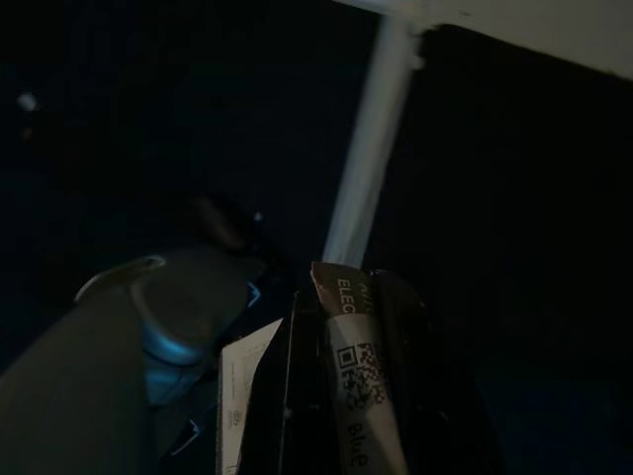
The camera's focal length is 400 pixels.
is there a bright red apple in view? no, there's no bright red apple in view.
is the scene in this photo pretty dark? yes, very dark
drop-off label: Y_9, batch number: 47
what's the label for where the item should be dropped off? it should be dropped off at Y_9.
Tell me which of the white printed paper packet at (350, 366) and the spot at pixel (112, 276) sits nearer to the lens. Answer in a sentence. The white printed paper packet at (350, 366) is closer to the camera.
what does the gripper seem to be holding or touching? a packet or wrapper with a printed square code
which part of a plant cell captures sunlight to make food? the chloroplast
